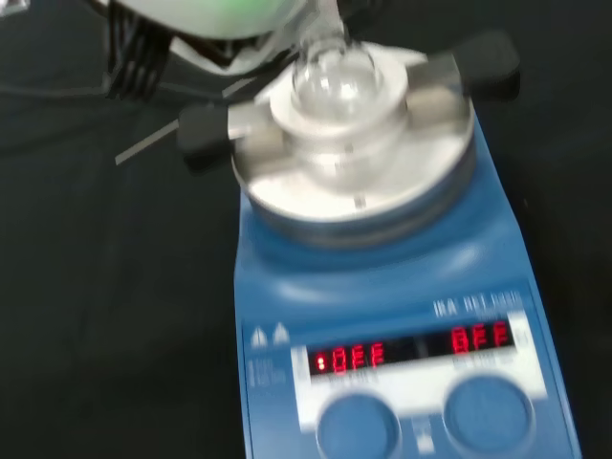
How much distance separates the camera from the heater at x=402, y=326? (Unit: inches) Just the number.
12
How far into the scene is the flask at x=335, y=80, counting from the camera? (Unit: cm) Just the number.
31
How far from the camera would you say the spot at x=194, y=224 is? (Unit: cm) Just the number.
45
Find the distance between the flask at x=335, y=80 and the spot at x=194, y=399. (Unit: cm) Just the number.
21
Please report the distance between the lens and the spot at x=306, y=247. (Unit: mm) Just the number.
337
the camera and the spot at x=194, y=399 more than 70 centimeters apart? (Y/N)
N
